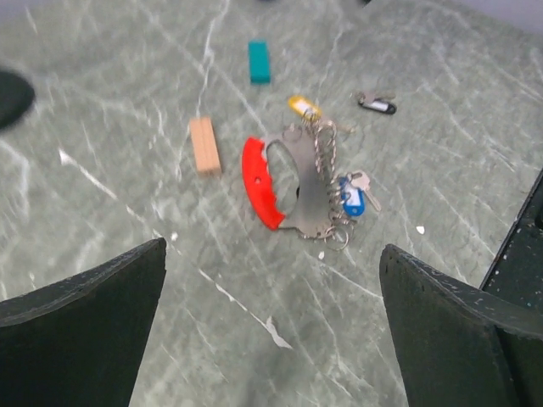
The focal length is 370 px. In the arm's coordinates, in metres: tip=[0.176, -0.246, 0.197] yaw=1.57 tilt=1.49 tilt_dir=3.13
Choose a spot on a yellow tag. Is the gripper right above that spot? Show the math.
Yellow tag: at (301, 105)
Going straight down, the gripper lands at: (266, 353)
Error right in the picture ≈ 0.032 m
Error up in the picture ≈ 0.286 m
Picture right, in the arm's axes = (cos(yaw), sin(yaw)) = (cos(1.57), sin(1.57)) = (0.001, 1.000)
Picture up, in the arm's axes = (-sin(yaw), cos(yaw)) = (-1.000, 0.001)
Move = error right × picture right + error up × picture up = 0.032 × (0.001, 1.000) + 0.286 × (-1.000, 0.001) = (-0.286, 0.032) m
New position = tip + move = (0.176, -0.246) + (-0.286, 0.032) = (-0.110, -0.214) m
Length of the move = √((-0.286)² + 0.032²) = 0.288 m
Lined up (within 0.02 m)? 0.288 ≥ 0.02, so no
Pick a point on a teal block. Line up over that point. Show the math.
Teal block: at (259, 58)
Going straight down, the gripper lands at: (266, 353)
Error right in the picture ≈ -0.024 m
Error up in the picture ≈ 0.361 m
Picture right, in the arm's axes = (cos(yaw), sin(yaw)) = (cos(1.57), sin(1.57)) = (0.001, 1.000)
Picture up, in the arm's axes = (-sin(yaw), cos(yaw)) = (-1.000, 0.001)
Move = error right × picture right + error up × picture up = -0.024 × (0.001, 1.000) + 0.361 × (-1.000, 0.001) = (-0.361, -0.024) m
New position = tip + move = (0.176, -0.246) + (-0.361, -0.024) = (-0.185, -0.270) m
Length of the move = √((-0.361)² + (-0.024)²) = 0.362 m
Lined up before moving (within 0.02 m)? 0.362 ≥ 0.02, so no
